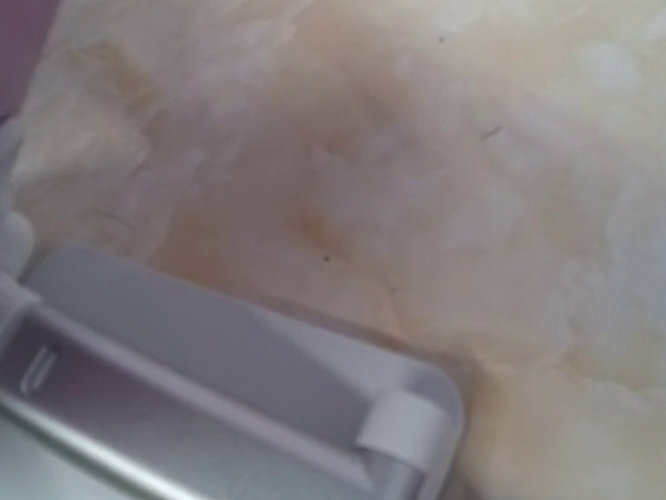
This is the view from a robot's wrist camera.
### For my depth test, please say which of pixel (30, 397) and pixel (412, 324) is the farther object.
pixel (412, 324)

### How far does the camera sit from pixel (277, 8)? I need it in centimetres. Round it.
19 cm

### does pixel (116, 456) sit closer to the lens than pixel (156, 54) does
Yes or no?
yes

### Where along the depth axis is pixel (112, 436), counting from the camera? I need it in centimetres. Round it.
11 cm

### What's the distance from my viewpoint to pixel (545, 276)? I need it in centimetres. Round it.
13 cm

